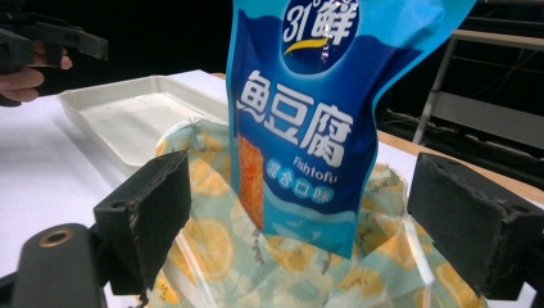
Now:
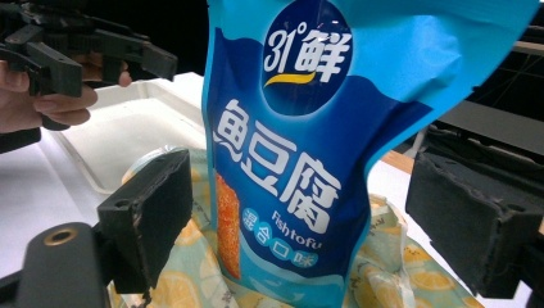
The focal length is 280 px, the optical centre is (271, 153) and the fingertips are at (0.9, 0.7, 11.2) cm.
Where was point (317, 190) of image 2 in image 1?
[333, 129]
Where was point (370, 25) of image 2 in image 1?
out of view
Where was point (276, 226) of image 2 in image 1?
[297, 169]
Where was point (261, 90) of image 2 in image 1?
[281, 58]
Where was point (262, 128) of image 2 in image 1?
[283, 89]
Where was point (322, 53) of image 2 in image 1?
[334, 20]
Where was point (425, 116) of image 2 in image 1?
[417, 57]
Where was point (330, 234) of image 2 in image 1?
[344, 166]
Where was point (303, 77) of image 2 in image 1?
[318, 41]
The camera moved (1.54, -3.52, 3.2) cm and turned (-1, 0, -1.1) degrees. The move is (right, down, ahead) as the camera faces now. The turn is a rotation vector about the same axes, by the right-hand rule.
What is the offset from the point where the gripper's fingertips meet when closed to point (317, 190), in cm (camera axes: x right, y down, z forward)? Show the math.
Same point in image 1: (333, 129)
Lens distortion: small
With the camera's turn undone = (333, 129) rotated by (1, 0, 1.1) degrees = (334, 125)
Disparity in y = 125 - 190 = -65 px
Pixels from centre = 125 - 153 = -28 px
Depth = (focal length * move down - pixels from centre * move ahead) / disparity = (280 * (-3.52) - (-28) * 3.2) / (-65) = (-985.6 - (-89.6)) / (-65) = -896 / (-65) = 13.8 cm
Right of the camera = (x - centre x) * depth / focal length = (317 - 271) * 13.8 / 280 = 2.3 cm
Down from the camera = (y - centre y) * depth / focal length = (190 - 153) * 13.8 / 280 = 1.8 cm
From the fingertips = (right, down, depth) - fingertips = (2.3, 1.8, 13.8) - (0.9, 0.7, 11.2) = (1.4, 1.1, 2.6) cm
Is that point where the fingertips would close? no
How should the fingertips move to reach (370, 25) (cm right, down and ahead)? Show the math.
Same point in image 1: out of view, so can't triangulate
Depth by eye ≈ 12.1 cm
Right of the camera = (x - centre x) * depth / focal length = (370 - 271) * 12.1 / 280 = 4.3 cm
Down from the camera = (y - centre y) * depth / focal length = (25 - 153) * 12.1 / 280 = -5.5 cm
From the fingertips = (right, down, depth) - fingertips = (4.3, -5.5, 12.1) - (0.9, 0.7, 11.2) = (3.4, -6.2, 0.9) cm
Is that point where the fingertips would close? no
